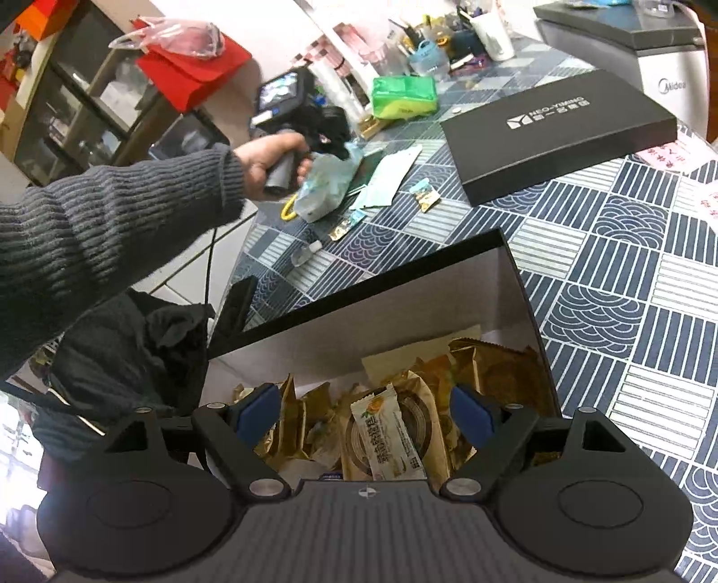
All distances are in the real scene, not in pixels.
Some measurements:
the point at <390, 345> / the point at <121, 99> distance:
127.0 cm
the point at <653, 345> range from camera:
19.6 cm
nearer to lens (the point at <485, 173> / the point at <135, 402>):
the point at <485, 173>
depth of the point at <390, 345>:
29.4 cm
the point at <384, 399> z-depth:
20.4 cm
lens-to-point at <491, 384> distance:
20.4 cm
